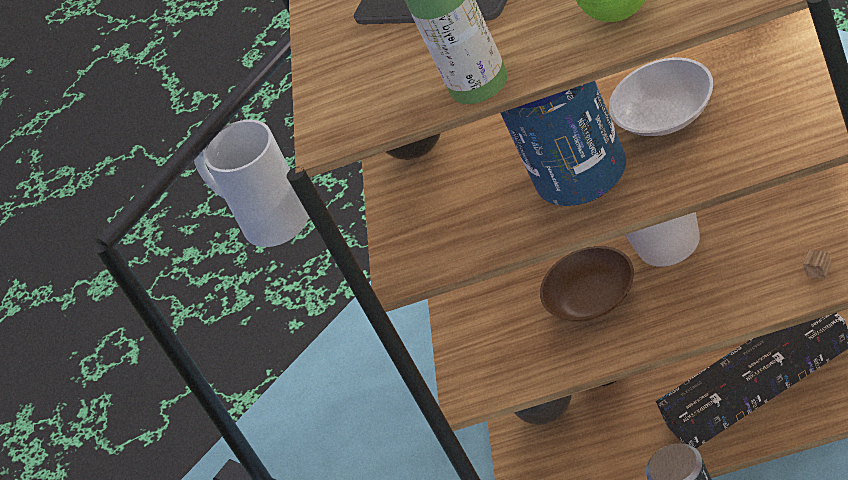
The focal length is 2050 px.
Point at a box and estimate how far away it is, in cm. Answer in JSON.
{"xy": [750, 378], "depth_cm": 201.2}
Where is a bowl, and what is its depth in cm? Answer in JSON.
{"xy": [661, 96], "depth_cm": 186.7}
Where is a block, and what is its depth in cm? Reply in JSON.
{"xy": [817, 264], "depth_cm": 187.5}
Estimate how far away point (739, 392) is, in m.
2.012
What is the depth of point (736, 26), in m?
1.635
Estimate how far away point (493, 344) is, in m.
1.982
